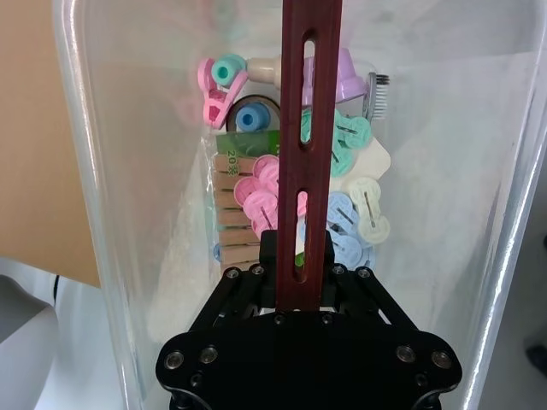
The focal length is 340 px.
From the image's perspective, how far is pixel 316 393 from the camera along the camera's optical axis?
0.097 meters

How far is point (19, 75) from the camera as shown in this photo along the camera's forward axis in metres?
0.338

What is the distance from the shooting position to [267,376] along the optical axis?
0.334ft

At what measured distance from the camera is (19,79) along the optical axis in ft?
1.114

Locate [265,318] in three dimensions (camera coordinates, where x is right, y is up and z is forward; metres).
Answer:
(-0.002, -0.041, 0.123)

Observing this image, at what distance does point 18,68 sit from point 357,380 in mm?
415

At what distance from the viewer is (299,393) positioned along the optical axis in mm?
97

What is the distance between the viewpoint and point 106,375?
70.3 cm

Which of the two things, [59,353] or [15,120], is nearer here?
[15,120]

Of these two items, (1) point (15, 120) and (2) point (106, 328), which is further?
(2) point (106, 328)

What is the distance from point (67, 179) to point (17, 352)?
220mm

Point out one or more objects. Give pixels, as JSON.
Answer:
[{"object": "slotted handle", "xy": [310, 120]}]

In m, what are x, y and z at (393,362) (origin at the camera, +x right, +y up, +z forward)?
(0.038, -0.050, 0.105)

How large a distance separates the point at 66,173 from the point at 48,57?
0.388ft

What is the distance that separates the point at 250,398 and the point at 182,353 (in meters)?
0.028

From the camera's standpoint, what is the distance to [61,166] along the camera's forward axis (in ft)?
1.195

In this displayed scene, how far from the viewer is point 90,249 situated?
390mm

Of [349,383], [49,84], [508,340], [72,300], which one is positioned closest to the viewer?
[349,383]
